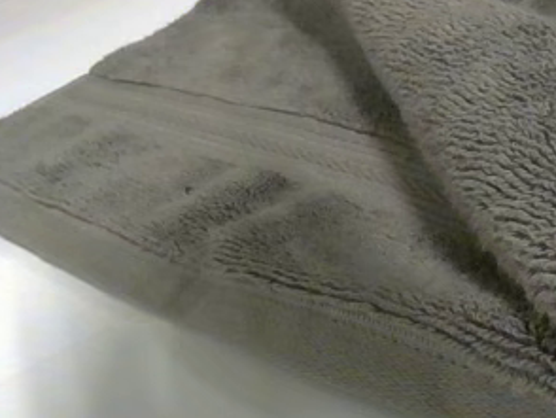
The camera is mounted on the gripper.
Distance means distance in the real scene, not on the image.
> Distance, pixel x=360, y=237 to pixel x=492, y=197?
About 5.5 cm.
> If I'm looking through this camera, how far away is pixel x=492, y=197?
About 17.2 cm.
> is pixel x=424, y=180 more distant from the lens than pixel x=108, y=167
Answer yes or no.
No.
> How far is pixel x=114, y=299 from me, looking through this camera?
About 24.5 cm.
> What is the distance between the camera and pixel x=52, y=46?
About 50.0 cm.
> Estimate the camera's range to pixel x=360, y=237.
About 21.9 cm.
